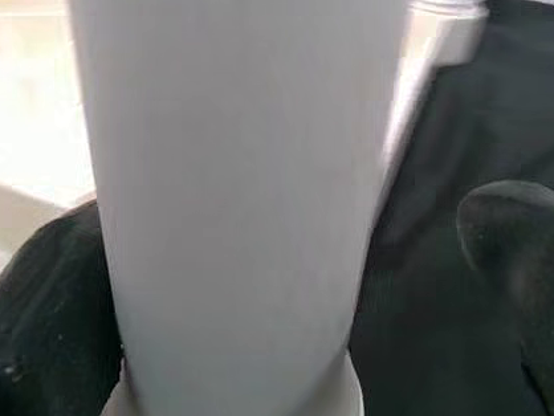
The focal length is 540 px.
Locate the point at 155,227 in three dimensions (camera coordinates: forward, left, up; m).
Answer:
(0.058, 0.013, -0.002)

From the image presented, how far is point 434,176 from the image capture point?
0.837ft

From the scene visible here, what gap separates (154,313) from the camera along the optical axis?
0.06 meters

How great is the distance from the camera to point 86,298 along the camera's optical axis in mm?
67

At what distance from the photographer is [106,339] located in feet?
0.23

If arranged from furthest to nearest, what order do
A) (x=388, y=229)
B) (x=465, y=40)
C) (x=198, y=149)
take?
(x=465, y=40) > (x=388, y=229) > (x=198, y=149)

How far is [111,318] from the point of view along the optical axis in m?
0.07

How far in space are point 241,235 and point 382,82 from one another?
21mm

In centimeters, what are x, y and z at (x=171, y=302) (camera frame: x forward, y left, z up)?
(6.2, 1.2, -1.1)

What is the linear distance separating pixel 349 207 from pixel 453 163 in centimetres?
22.3

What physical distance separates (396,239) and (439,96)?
0.14 m

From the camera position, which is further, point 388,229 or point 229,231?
point 388,229

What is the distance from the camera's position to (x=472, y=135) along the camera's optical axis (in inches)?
11.43

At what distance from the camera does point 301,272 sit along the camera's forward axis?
60 mm

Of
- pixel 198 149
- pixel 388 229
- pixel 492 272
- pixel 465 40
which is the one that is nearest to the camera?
pixel 198 149

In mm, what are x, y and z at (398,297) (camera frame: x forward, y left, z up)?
(187, -41, -30)

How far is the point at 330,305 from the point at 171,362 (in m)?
0.02

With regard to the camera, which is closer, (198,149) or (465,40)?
(198,149)

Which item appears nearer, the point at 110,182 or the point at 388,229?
the point at 110,182

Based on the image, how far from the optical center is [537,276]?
77 millimetres

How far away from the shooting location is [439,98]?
31.9 cm

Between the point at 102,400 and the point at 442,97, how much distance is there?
295mm
